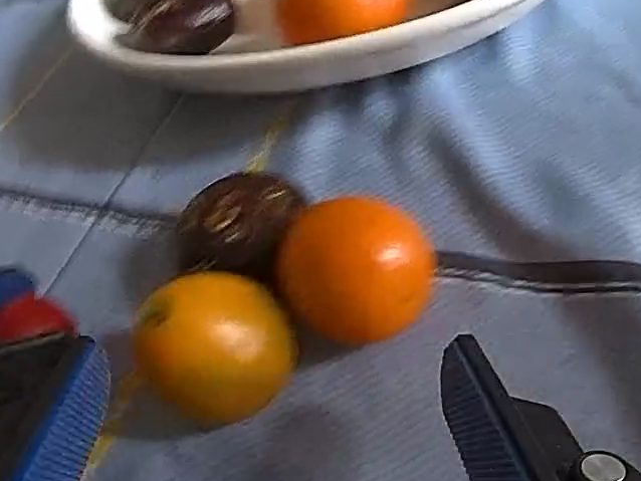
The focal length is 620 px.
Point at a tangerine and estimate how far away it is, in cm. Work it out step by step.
Pixel: (354, 267)
Edge pixels: (289, 229), (423, 310)
Apparent size = sqrt((423 - 289)^2 + (310 - 229)^2) = 157 px
Actual size ≈ 3.7 cm
Depth = focal length * actual size / apparent size = 620 * 3.7 / 157 = 14.6 cm
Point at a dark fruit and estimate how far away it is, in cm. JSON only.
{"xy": [186, 22], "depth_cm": 24.2}
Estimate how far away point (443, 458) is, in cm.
12.7
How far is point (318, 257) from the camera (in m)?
0.142
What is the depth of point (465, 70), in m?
0.213
